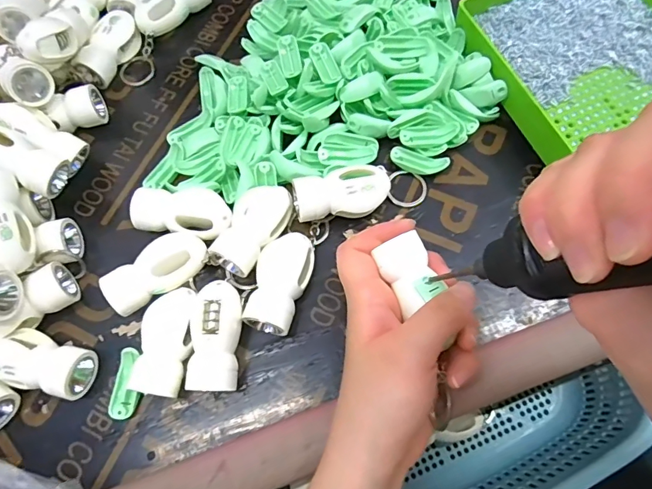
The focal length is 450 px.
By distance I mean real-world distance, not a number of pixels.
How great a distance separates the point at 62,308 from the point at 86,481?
0.352ft

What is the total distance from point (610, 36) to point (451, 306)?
0.881 feet

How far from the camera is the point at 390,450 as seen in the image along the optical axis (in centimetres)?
20.5

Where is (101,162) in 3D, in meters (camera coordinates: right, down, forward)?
(-0.174, -0.063, 0.348)

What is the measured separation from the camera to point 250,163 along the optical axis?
1.073ft

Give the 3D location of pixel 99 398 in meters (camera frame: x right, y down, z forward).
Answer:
(-0.142, 0.097, 0.282)

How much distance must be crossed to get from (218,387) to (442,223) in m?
0.18

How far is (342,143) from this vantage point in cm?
33.1

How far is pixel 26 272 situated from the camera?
280mm

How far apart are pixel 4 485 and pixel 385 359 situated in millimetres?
214

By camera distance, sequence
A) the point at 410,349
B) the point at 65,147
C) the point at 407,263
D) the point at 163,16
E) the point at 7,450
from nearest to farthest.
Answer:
the point at 410,349 < the point at 407,263 < the point at 7,450 < the point at 65,147 < the point at 163,16

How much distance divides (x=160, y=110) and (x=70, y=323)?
0.18m

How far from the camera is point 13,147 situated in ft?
0.97

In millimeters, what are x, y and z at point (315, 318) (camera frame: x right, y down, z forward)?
(-7, 49, 296)

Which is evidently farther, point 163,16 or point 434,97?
point 163,16

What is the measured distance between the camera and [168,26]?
378 mm

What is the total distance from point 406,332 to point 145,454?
182 millimetres

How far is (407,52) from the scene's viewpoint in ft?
1.11

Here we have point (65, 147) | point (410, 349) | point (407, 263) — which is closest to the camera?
point (410, 349)

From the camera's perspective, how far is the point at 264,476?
0.25m

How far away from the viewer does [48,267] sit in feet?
0.94

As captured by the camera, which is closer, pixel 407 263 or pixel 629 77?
pixel 407 263

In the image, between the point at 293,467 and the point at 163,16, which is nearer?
the point at 293,467
